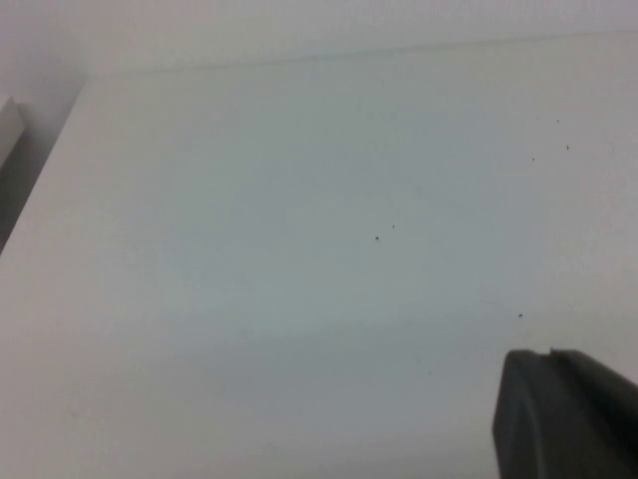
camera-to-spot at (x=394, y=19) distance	22 inches
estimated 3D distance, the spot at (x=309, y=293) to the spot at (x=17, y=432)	6 inches
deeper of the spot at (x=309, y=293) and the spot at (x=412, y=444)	The spot at (x=309, y=293)
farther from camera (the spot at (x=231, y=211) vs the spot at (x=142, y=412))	The spot at (x=231, y=211)
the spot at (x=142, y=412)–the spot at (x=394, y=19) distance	16 inches
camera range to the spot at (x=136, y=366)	13 inches
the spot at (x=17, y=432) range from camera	12 inches
